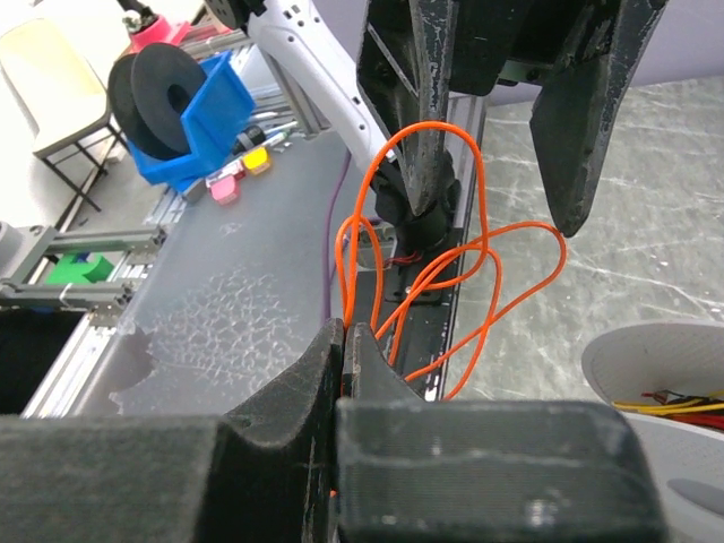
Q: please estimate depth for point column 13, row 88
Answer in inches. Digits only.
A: 95.6
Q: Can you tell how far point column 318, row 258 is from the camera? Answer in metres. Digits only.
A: 0.676
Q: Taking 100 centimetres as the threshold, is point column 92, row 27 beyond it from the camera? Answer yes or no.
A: Yes.
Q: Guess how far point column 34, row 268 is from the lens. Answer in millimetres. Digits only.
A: 882
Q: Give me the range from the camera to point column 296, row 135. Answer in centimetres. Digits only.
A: 88.4
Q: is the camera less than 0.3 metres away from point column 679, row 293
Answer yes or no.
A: No.
